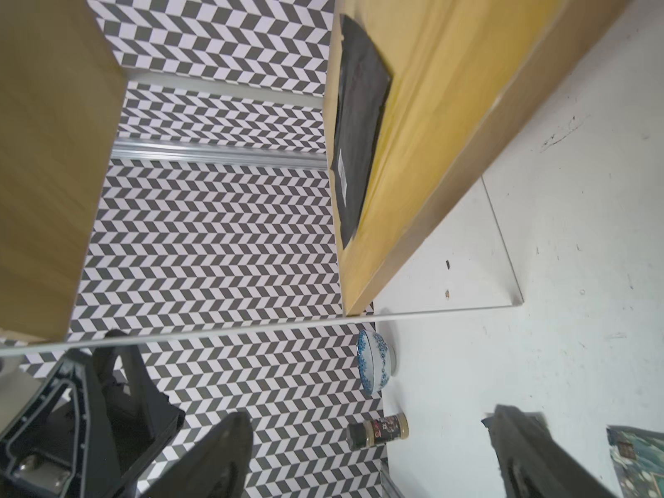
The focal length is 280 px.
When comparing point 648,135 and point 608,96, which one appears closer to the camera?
point 648,135

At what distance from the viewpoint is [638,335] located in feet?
0.503

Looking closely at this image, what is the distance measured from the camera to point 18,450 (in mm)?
166

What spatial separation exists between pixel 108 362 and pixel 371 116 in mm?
216

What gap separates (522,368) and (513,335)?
0.087 ft

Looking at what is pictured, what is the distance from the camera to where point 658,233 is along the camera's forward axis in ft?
0.481

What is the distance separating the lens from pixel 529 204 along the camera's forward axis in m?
0.226

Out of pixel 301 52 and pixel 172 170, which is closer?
pixel 301 52

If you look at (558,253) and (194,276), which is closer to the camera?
(558,253)

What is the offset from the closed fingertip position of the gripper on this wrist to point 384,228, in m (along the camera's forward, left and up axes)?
(0.023, -0.017, 0.061)

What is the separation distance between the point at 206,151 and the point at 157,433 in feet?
2.012

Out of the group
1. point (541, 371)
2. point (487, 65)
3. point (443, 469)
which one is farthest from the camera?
point (443, 469)

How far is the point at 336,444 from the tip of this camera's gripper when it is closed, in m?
0.615

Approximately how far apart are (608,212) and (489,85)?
183mm

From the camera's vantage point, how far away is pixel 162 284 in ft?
2.056

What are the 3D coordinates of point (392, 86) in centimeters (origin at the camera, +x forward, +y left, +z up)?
(10.6, -2.3, 5.8)

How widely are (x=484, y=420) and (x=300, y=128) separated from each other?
0.618 metres

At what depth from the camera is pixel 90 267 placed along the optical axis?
0.611 metres

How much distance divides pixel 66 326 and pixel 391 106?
201 millimetres

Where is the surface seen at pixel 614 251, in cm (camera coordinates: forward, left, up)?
(16.7, -18.0, -0.1)

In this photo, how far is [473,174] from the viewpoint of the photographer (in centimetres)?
7.7

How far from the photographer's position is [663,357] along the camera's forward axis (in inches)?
5.61

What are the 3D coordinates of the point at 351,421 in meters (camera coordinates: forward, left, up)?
(0.617, -0.046, -0.365)

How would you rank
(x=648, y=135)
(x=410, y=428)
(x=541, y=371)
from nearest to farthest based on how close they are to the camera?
1. (x=648, y=135)
2. (x=541, y=371)
3. (x=410, y=428)

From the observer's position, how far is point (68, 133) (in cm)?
17.9

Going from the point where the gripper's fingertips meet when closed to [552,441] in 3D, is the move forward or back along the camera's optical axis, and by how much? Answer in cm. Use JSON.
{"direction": "back", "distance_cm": 2.7}

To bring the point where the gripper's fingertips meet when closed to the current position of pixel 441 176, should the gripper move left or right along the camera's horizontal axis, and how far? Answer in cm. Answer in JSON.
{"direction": "right", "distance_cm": 2.5}
